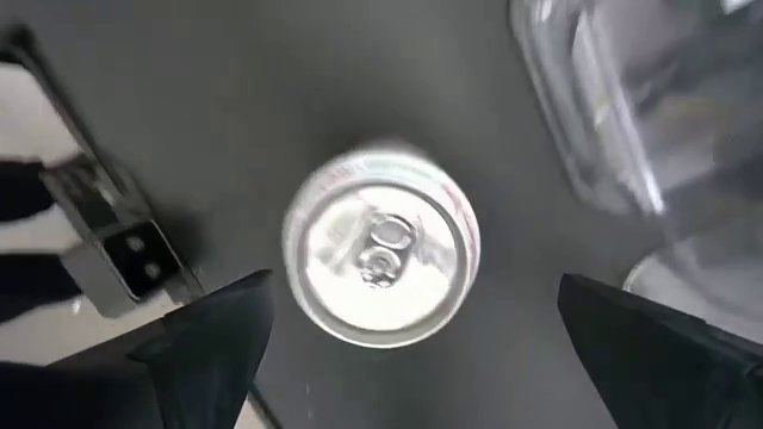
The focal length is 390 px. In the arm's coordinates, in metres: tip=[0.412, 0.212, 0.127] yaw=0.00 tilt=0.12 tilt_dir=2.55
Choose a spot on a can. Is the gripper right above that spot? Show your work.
Can: at (383, 230)
Going straight down, the gripper lands at: (421, 256)
Offset right in the image ≈ -0.012 m
Offset up in the image ≈ 0.008 m
Image right, in the arm's axes = (cos(yaw), sin(yaw)) = (cos(0.00), sin(0.00)) = (1.000, 0.000)
Image up, in the arm's axes = (-sin(yaw), cos(yaw)) = (0.000, 1.000)
Move = offset right × image right + offset up × image up = -0.012 × (1.000, 0.000) + 0.008 × (0.000, 1.000) = (-0.012, 0.008) m
Target = tip + move = (0.412, 0.212) + (-0.012, 0.008) = (0.400, 0.220) m
Distance to move = √((-0.012)² + 0.008²) = 0.014 m
Lined up (within 0.02 m)? 0.014 < 0.02, so yes
